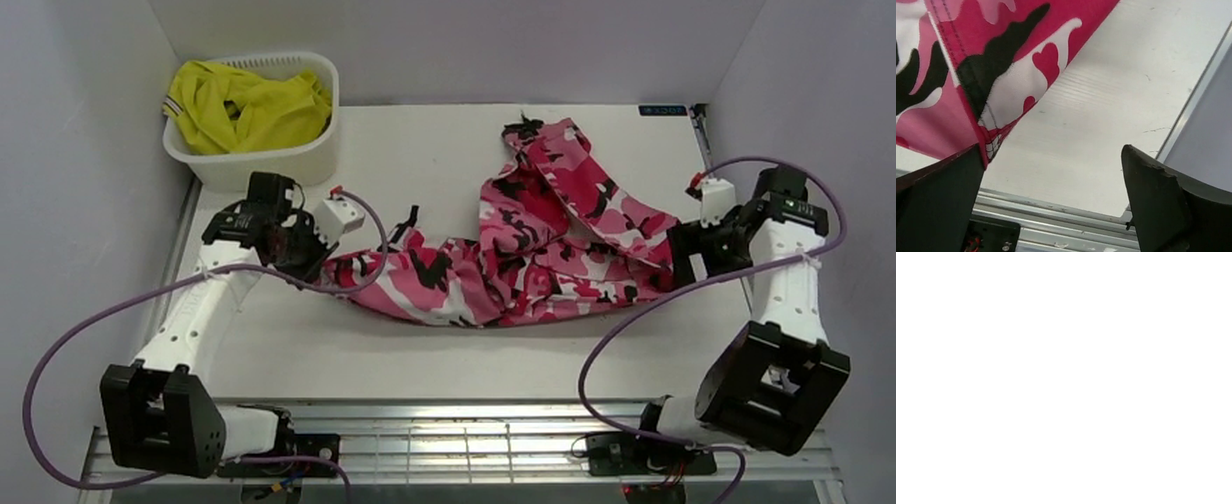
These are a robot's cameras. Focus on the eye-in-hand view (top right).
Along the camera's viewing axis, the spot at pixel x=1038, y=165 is 0.304 meters out.
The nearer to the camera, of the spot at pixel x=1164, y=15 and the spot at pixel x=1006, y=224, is the spot at pixel x=1164, y=15.
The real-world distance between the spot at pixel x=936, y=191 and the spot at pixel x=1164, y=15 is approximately 0.232 meters.
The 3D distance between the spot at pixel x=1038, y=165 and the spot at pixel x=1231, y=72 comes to 0.240 meters.
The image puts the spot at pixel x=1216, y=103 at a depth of 0.265 meters.
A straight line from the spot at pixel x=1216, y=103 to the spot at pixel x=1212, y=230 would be 0.248 meters long.
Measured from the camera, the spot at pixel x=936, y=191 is 0.092 meters away.
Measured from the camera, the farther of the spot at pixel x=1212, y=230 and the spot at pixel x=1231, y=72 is the spot at pixel x=1231, y=72.
